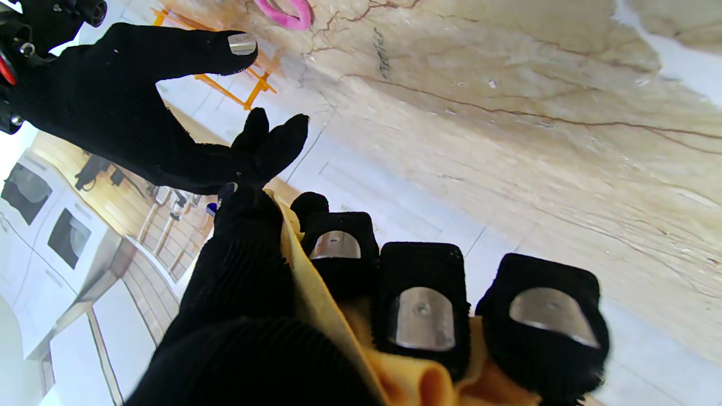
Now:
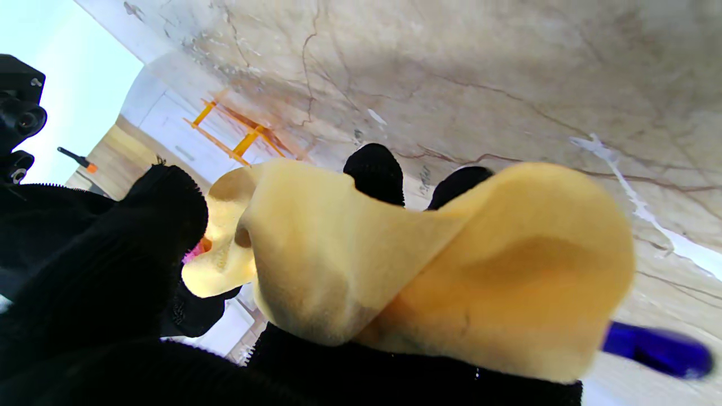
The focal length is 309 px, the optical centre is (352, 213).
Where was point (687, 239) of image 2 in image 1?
[680, 45]
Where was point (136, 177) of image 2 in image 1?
hidden
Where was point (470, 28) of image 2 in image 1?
out of view
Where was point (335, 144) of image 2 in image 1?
[287, 30]
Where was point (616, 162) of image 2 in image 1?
out of view
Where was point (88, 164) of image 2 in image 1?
hidden
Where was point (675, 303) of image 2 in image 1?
[661, 160]
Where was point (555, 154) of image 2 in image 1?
out of view
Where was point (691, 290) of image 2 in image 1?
[680, 133]
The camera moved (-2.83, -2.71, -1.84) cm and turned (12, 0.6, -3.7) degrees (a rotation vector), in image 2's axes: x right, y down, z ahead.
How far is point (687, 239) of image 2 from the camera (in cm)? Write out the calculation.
In image 1: (680, 45)
Lens distortion: too large to triangulate
Depth by eye ≈ 9.5 cm
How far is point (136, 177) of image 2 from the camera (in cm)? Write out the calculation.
In image 1: hidden, so can't triangulate
Depth by eye ≈ 88.4 cm
